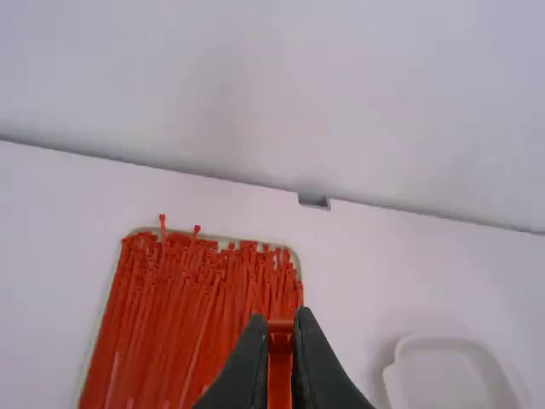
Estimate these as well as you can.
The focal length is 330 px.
[request] checking depth order, the spot at (310,374) or the spot at (283,196) nearer the camera?
[reply] the spot at (310,374)
[request] How far apart are the spot at (408,113) and the spot at (110,220) in real space, point to point?
[reply] 19.4 inches
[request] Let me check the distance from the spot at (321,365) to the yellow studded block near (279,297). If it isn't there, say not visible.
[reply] not visible
[request] Between the pale dish near (444,375) and the spot at (41,248), which is further from where the shot was taken? If it isn't there, say not visible.
[reply] the pale dish near (444,375)
